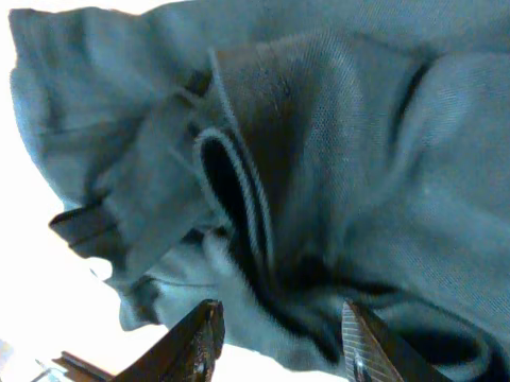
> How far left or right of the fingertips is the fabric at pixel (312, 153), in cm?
Right: 1.2 cm
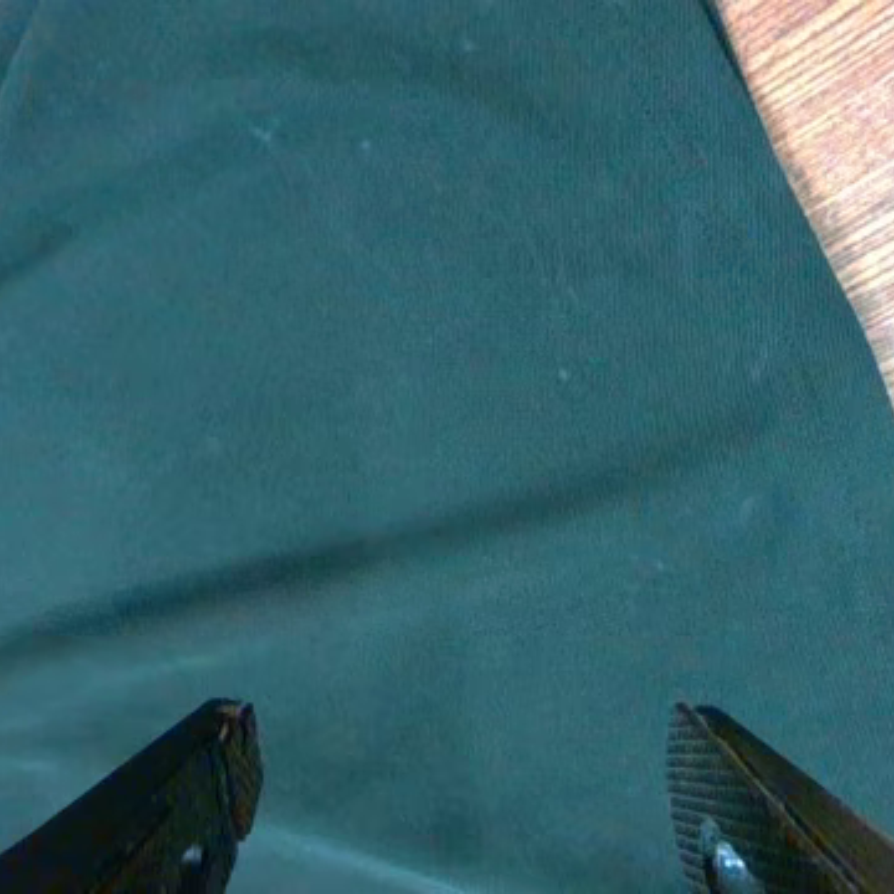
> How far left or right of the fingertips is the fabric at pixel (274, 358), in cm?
Left: 5.2 cm
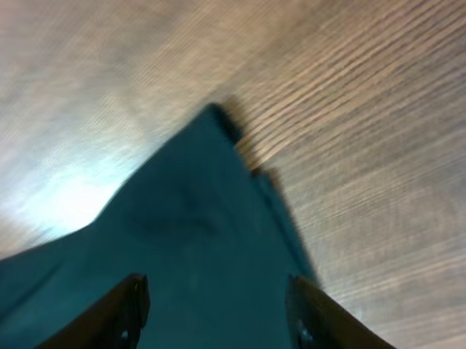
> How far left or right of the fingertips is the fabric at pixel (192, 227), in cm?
Left: 1.5 cm
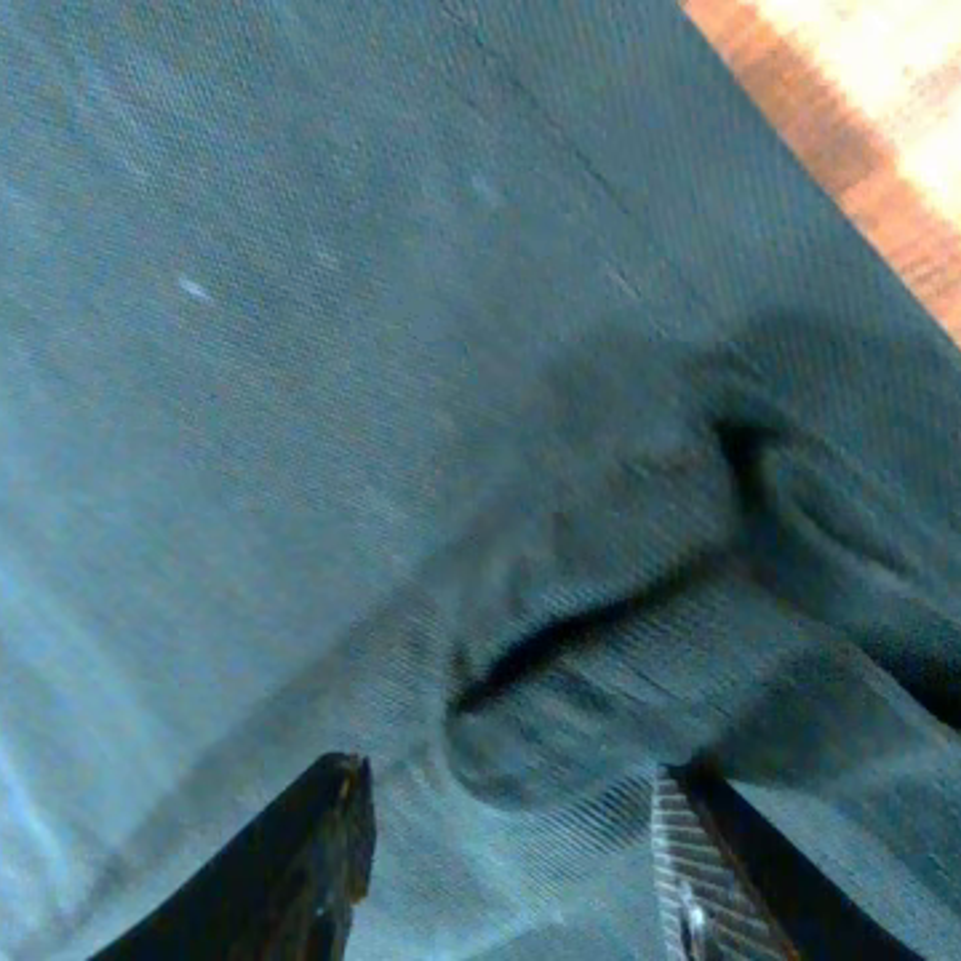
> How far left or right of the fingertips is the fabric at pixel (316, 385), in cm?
Left: 2.5 cm
